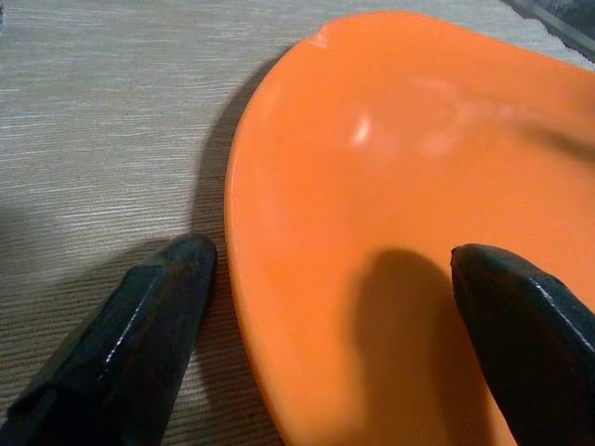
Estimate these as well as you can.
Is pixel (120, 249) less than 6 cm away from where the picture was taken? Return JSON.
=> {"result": false}
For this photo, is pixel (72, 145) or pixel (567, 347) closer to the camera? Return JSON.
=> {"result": "pixel (567, 347)"}
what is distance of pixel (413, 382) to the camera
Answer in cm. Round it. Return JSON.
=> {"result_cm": 9}
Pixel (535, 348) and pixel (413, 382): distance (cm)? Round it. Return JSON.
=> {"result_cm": 3}
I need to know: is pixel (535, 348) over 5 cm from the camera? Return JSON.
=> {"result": true}
